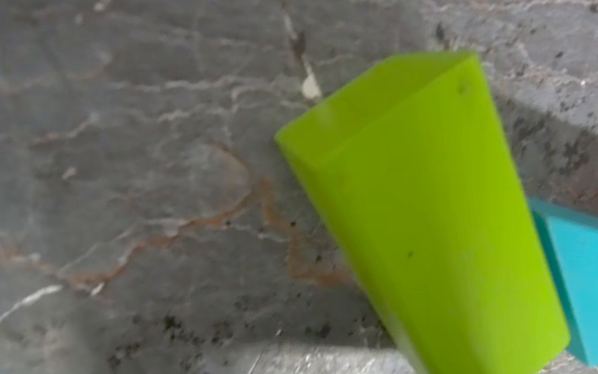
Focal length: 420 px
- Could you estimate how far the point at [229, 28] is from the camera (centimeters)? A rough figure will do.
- 8 cm.
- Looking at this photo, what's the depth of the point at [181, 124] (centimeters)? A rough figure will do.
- 8 cm.
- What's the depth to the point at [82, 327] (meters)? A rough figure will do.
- 0.09 m.
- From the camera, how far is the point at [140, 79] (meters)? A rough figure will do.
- 0.08 m.
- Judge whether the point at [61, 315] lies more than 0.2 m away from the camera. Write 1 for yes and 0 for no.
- 0
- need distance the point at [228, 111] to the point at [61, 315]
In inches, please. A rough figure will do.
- 2 in.
